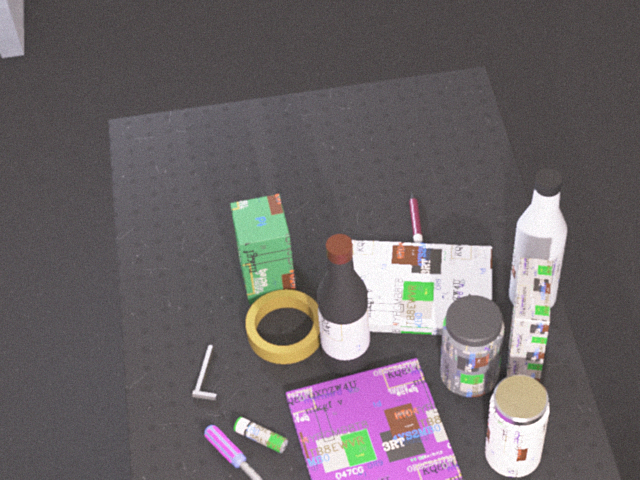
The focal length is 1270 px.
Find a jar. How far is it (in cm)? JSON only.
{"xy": [471, 345], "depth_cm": 146.4}
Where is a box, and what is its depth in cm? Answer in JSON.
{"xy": [530, 318], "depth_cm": 140.9}
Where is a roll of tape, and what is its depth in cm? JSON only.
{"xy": [276, 303], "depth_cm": 164.2}
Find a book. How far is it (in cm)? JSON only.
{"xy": [419, 282], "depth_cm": 164.8}
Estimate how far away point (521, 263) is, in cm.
145.6
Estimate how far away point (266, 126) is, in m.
1.85
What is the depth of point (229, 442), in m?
1.51
